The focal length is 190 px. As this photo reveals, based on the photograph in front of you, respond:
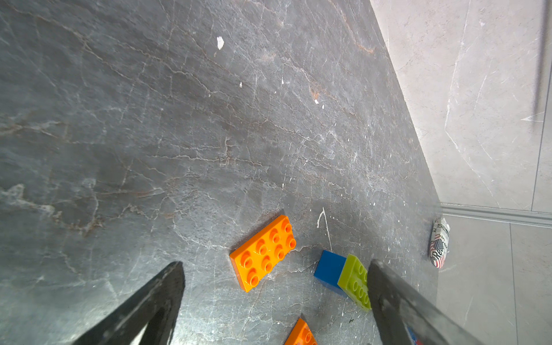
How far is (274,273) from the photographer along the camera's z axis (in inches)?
7.48

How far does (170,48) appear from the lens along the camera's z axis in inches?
5.28

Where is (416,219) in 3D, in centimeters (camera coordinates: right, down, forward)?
(38.2, 13.7, 52.0)

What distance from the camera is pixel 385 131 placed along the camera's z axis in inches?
15.29

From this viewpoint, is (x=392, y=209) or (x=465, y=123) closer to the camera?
(x=392, y=209)

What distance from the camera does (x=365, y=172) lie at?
32.5 centimetres

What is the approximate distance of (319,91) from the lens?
0.808 feet

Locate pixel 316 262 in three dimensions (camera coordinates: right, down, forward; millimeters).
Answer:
(50, 111, 232)

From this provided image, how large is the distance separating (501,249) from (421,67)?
69.5 cm

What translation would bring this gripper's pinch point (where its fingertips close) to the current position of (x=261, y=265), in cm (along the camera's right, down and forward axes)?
(-1.2, 3.1, 7.3)

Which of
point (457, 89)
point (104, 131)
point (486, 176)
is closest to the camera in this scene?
point (104, 131)

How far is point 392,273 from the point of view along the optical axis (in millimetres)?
82

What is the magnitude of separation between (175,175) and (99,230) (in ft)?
0.158

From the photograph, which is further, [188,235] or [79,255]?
[188,235]

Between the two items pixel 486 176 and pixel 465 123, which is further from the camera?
pixel 486 176

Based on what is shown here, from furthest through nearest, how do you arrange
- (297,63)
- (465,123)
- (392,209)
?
(465,123), (392,209), (297,63)

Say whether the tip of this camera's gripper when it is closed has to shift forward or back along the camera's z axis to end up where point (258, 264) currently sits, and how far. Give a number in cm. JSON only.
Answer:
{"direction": "forward", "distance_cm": 7.0}

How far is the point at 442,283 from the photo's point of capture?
0.712 m

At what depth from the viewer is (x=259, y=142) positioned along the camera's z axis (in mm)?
182

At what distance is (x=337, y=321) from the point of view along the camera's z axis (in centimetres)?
25.9

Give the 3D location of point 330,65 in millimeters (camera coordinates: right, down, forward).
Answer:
(76, -127, 264)

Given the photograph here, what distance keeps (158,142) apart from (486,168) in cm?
85.1

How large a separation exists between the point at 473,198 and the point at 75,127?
103.5cm

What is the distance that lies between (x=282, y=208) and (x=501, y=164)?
73.8cm

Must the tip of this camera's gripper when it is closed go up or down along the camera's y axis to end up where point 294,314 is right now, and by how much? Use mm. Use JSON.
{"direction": "down", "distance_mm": 99}

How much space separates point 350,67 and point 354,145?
113 millimetres

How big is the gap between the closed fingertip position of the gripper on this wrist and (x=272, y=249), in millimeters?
85
